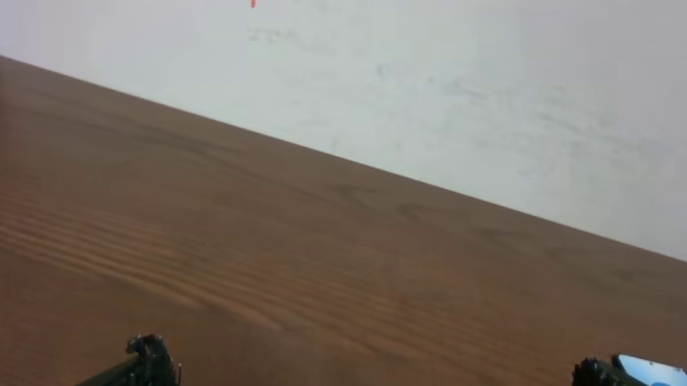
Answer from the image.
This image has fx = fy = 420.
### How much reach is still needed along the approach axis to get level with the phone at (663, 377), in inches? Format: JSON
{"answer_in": 8.4}

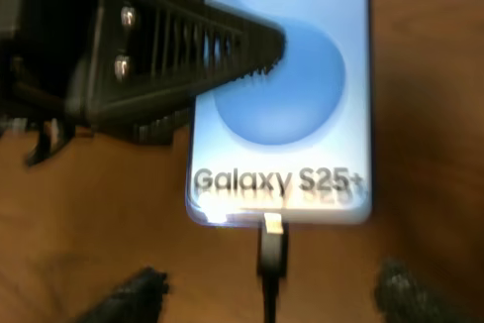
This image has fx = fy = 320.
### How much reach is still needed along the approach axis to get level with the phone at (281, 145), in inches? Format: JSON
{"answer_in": 1.7}

